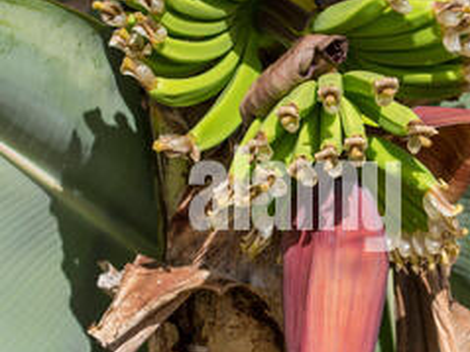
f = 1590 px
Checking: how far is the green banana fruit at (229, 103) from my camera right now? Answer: 1.38 meters
